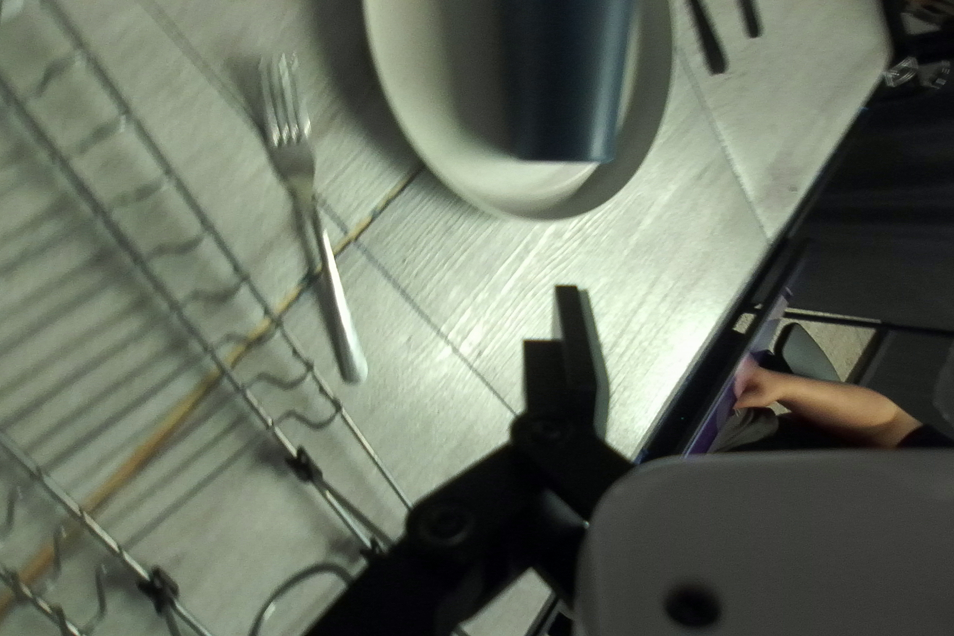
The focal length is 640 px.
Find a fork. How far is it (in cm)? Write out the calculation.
Pixel: (312, 235)
Edge pixels: (270, 62), (344, 380)
Apparent size = √((344 - 270)² + (380 - 62)²) = 326 px
Real size ≈ 17.4 cm
Depth = focal length · real size / apparent size = 640 · 17.4 / 326 = 34.2 cm
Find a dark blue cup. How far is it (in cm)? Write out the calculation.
Pixel: (558, 75)
Edge pixels: (504, 79), (626, 79)
Apparent size = 626 - 504 = 122 px
Real size ≈ 7.2 cm
Depth = focal length · real size / apparent size = 640 · 7.2 / 122 = 37.8 cm
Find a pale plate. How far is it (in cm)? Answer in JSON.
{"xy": [417, 101], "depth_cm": 36.7}
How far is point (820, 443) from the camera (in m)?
0.782
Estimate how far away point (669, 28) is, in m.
0.464
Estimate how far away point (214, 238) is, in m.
0.318
